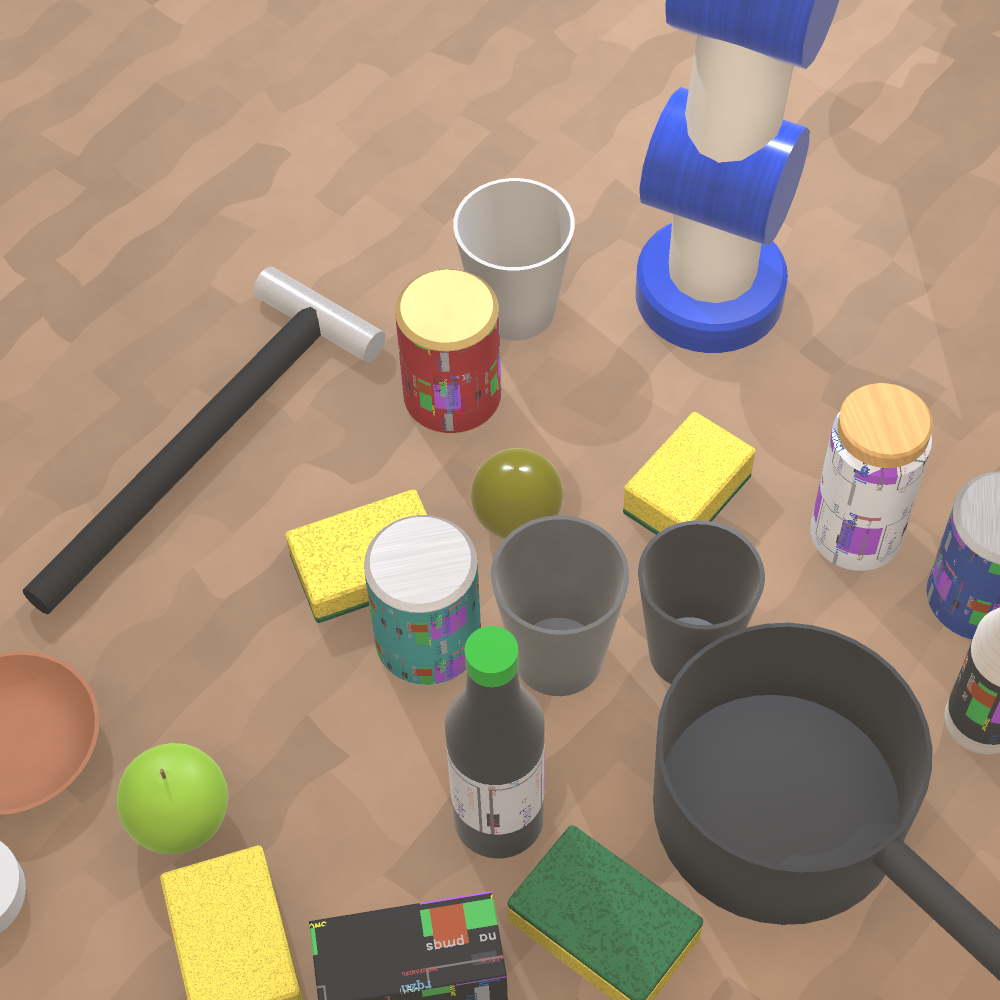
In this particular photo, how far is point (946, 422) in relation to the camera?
4.668ft

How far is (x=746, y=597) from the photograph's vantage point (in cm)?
126.5

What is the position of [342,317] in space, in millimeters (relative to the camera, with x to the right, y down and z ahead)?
(-120, -139, 1453)

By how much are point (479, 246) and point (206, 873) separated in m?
0.53

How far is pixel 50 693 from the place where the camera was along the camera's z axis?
130.4 centimetres

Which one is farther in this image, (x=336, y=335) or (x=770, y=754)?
(x=336, y=335)

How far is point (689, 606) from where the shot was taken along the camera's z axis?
4.336ft

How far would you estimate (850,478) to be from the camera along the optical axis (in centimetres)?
126.2

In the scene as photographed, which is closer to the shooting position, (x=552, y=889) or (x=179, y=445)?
(x=552, y=889)

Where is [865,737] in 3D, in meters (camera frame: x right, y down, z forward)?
(0.246, 0.160, 1.279)

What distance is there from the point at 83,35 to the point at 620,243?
0.52m

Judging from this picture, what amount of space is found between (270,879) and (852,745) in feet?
1.30

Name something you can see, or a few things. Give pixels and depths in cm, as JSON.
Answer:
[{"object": "bottle", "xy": [495, 750], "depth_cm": 111.6}, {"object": "ball", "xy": [515, 490], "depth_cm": 132.1}]

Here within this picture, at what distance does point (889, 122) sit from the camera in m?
1.59

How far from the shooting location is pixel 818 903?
1.18 metres

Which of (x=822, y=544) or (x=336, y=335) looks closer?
(x=822, y=544)

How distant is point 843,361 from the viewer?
4.774 feet

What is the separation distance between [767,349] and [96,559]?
529 mm
